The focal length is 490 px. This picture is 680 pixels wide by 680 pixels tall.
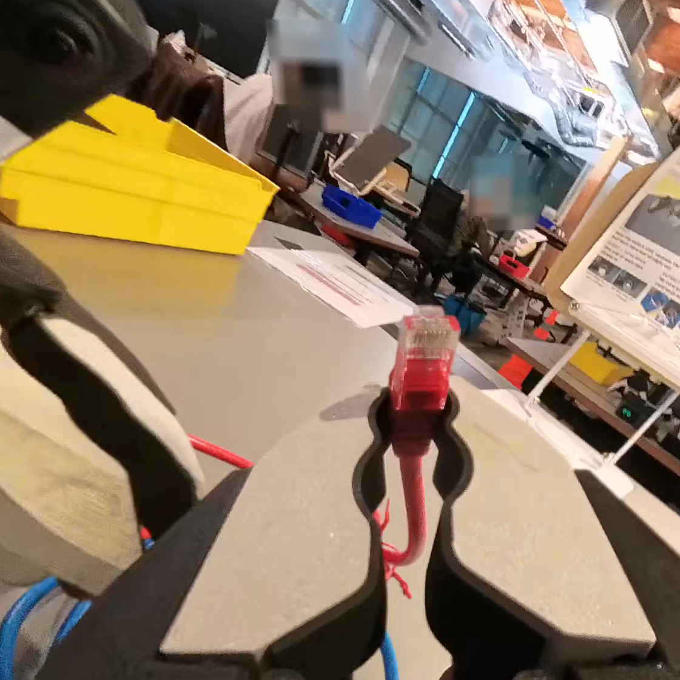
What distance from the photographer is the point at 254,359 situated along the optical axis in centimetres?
47.6

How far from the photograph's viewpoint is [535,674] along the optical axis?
5.2 centimetres

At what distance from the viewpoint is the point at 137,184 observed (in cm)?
56.0

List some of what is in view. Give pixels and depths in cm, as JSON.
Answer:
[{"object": "red ethernet plug", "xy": [424, 360], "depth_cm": 10.6}, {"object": "yellow bin", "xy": [119, 184], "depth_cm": 54.7}]

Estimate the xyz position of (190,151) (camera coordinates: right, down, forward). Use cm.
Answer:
(-19.2, -24.6, 77.2)

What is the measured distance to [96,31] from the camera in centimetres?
16.4

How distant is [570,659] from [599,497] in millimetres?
33

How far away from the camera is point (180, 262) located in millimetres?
610

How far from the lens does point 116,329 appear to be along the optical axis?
42.4 cm

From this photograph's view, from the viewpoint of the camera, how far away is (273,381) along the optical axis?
45.3 cm

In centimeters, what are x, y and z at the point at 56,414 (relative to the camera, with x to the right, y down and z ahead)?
(-5.4, 1.6, 10.4)

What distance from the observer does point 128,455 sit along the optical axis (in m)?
0.126
